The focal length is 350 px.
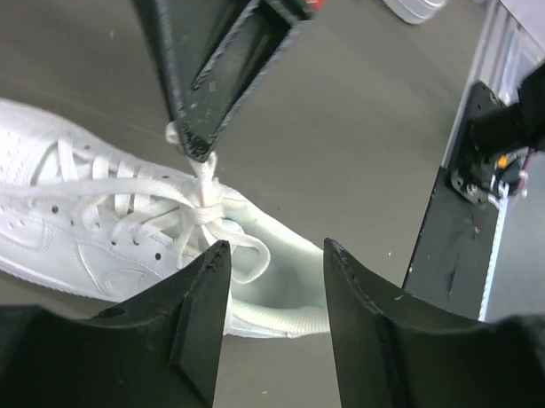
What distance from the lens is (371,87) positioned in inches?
16.63

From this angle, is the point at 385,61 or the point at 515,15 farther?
the point at 515,15

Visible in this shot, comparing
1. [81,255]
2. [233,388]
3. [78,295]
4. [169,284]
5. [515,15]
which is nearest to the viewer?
[169,284]

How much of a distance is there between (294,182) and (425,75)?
0.276m

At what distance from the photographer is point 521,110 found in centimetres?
40.4

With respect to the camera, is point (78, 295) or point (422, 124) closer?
point (78, 295)

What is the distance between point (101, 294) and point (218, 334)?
0.427 feet

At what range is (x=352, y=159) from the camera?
38.5 centimetres

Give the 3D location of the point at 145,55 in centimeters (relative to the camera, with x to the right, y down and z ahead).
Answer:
(-11.3, -13.2, 30.6)

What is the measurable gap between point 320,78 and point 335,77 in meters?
0.021

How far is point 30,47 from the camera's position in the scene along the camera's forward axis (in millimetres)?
266

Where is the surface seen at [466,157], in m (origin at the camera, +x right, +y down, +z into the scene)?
(0.259, -0.062, 0.458)

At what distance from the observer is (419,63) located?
473 mm

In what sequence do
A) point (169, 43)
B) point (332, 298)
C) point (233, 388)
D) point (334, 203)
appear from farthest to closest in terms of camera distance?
point (334, 203), point (233, 388), point (169, 43), point (332, 298)

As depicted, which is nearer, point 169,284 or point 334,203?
point 169,284

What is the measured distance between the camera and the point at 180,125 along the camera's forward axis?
0.527ft

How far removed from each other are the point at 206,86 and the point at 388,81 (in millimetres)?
346

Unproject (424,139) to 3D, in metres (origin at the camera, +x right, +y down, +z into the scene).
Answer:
(0.196, -0.083, 0.444)

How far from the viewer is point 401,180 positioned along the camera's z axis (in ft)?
1.349

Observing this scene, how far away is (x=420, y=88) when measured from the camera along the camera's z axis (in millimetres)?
462

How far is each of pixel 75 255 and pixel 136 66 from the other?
0.181m

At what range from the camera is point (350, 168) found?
0.381 meters

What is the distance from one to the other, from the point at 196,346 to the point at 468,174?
46.1 centimetres
